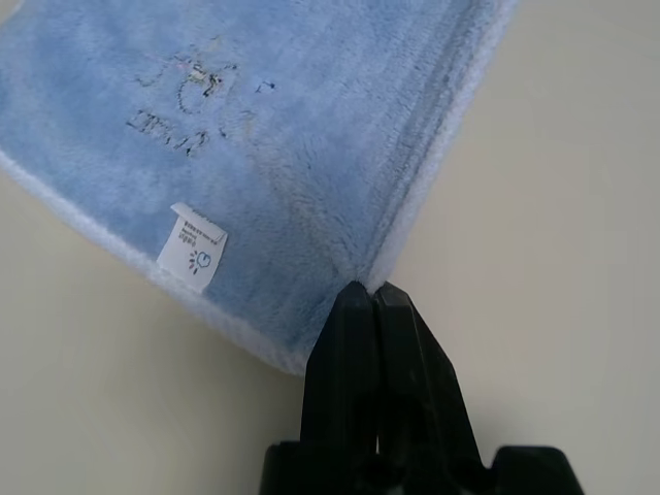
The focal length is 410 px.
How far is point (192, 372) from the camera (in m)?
0.146
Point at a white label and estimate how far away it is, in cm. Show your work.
Position in the image: (193, 250)
Edge pixels: (171, 274), (206, 220)
Span in the image = sqrt((206 - 171)**2 + (274 - 220)**2) = 64 px
Actual span ~ 2.1 cm
Depth = focal length * actual span / span in the image = 410 * 2.1 / 64 = 13.5 cm
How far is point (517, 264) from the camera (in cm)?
14.6
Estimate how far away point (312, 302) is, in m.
0.126
